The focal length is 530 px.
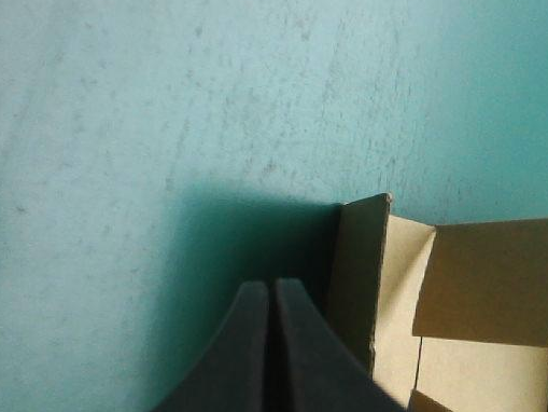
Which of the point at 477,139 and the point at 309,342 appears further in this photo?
the point at 477,139

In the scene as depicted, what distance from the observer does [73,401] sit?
21.9 centimetres

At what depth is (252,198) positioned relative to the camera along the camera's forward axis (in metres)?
0.278

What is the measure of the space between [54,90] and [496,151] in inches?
14.75

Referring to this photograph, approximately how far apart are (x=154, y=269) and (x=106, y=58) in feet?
0.308

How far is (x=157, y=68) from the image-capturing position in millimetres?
237

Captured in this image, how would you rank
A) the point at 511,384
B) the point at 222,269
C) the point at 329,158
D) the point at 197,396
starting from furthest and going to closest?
1. the point at 511,384
2. the point at 329,158
3. the point at 222,269
4. the point at 197,396

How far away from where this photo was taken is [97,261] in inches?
8.76

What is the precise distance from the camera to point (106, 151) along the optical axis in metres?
0.223

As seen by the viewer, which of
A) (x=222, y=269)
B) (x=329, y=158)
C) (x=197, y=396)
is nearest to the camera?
(x=197, y=396)

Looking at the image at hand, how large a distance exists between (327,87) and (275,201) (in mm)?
79

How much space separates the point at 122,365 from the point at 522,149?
1.341ft

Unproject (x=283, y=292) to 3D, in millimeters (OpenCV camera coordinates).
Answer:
(2, 18, 109)

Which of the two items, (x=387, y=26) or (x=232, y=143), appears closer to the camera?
(x=232, y=143)

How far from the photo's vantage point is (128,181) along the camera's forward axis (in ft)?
0.755

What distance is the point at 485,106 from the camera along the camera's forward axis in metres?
0.443

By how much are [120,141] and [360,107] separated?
166 millimetres

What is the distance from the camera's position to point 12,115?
197 mm

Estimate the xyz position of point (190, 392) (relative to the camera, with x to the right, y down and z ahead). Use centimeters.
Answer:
(-1.2, 2.6, 7.7)

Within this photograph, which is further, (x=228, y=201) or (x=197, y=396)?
(x=228, y=201)

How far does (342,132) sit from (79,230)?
0.563ft

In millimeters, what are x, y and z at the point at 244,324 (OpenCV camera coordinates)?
(-5, 21, 96)

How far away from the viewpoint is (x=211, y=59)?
10.12 inches
